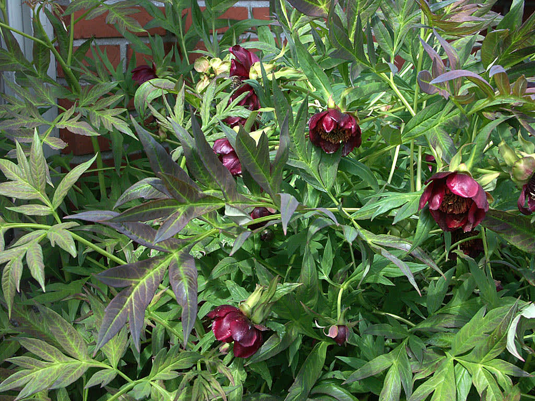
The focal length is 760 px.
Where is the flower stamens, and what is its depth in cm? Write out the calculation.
Pixel: (454, 203)
Endpoints: (440, 203), (470, 205)
Apparent size = √((470 − 440)² + (205 − 203)²) = 30 px
True size ≈ 4.0 cm
Distance from the camera = focal length × true size / apparent size = 760 × 4.0 / 30 = 101.3 cm
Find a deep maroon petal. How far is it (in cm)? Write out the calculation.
Pixel: (462, 185)
Endpoints: (445, 179), (477, 190)
Apparent size = √((477 − 445)² + (190 − 179)²) = 34 px
True size ≈ 4.4 cm
Distance from the camera = focal length × true size / apparent size = 760 × 4.4 / 34 = 98.4 cm
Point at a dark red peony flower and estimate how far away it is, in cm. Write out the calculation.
Pixel: (454, 201)
Endpoints: (425, 183), (484, 217)
Apparent size = √((484 − 425)² + (217 − 183)²) = 68 px
True size ≈ 8.9 cm
Distance from the camera = focal length × true size / apparent size = 760 × 8.9 / 68 = 99.5 cm
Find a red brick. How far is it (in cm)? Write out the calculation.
Pixel: (108, 28)
Endpoints: (74, 27), (162, 28)
Apparent size = √((162 − 74)² + (28 − 27)²) = 88 px
True size ≈ 21.4 cm
Distance from the camera = focal length × true size / apparent size = 760 × 21.4 / 88 = 184.8 cm
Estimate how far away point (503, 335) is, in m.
1.05
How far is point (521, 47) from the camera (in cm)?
108.5
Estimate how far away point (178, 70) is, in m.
1.66
